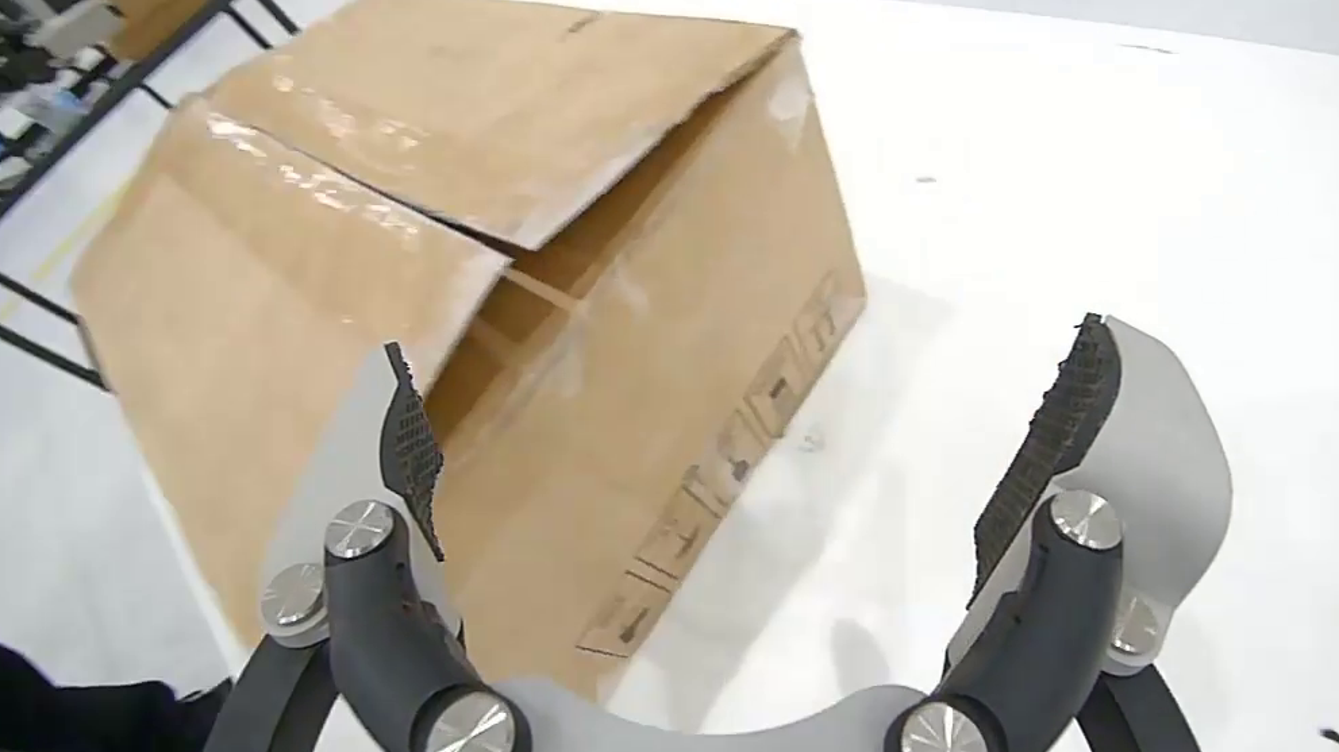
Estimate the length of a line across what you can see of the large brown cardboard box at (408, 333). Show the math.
Physical size ≈ 37.4 cm
Opposite edges: (77, 301), (819, 373)
Apparent size = √((819 - 77)² + (373 - 301)²) = 745 px
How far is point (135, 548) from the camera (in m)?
1.391
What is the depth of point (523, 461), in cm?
19.2
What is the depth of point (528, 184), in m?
0.189
